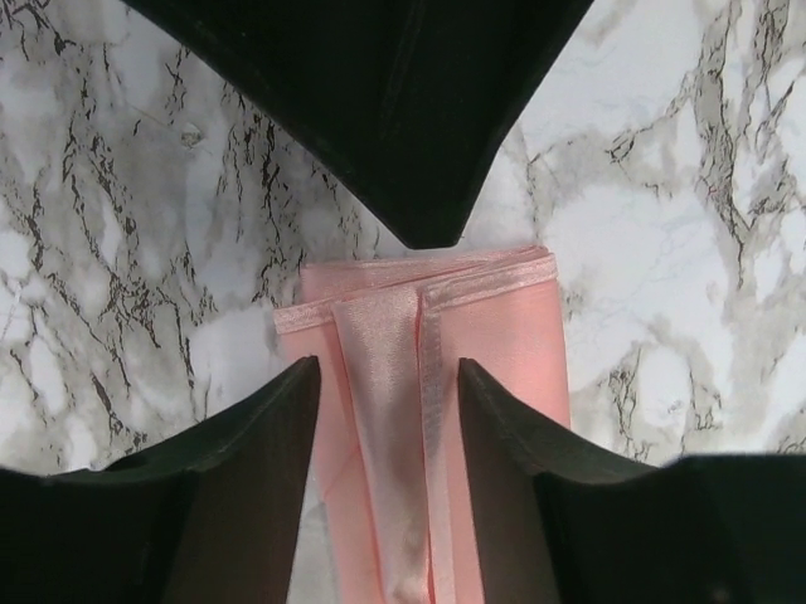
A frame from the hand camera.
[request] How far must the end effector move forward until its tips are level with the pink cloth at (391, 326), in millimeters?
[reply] 8 millimeters.
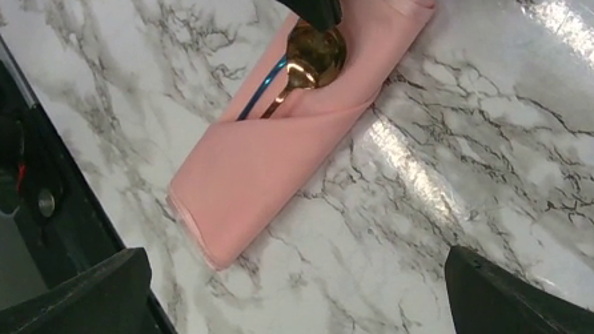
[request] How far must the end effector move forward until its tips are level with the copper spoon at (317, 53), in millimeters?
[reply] 195 millimeters.
